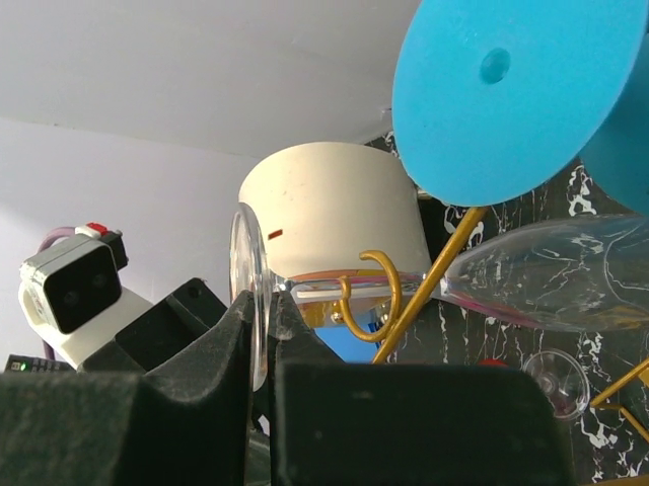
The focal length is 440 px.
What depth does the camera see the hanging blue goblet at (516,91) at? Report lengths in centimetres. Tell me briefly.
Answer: Roughly 11.3 centimetres.
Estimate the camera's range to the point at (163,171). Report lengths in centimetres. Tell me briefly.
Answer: Approximately 83.3 centimetres.
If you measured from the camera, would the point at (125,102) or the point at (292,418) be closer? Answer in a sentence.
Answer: The point at (292,418) is nearer.
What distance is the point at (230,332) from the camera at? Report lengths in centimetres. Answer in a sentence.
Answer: I'd say 10.1 centimetres.
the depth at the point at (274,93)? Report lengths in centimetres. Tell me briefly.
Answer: Roughly 64.3 centimetres from the viewpoint.
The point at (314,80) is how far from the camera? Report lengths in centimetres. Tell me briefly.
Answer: About 60.6 centimetres.
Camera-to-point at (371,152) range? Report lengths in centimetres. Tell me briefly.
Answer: Maybe 54.1 centimetres.
